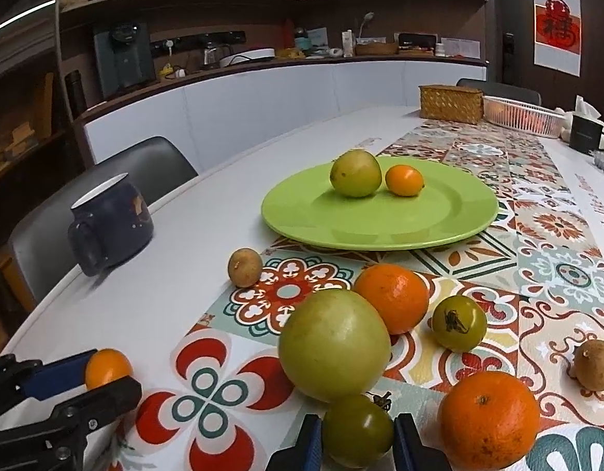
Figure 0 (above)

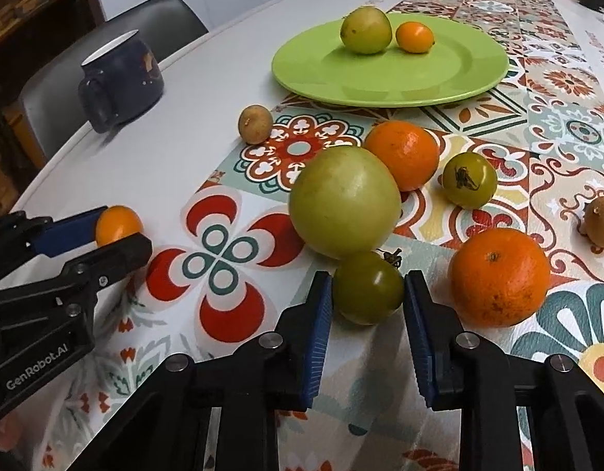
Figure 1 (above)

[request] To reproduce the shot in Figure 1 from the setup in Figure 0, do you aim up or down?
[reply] down
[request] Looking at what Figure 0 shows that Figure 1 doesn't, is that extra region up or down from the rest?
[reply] up
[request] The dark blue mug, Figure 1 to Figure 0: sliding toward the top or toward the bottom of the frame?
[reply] toward the bottom
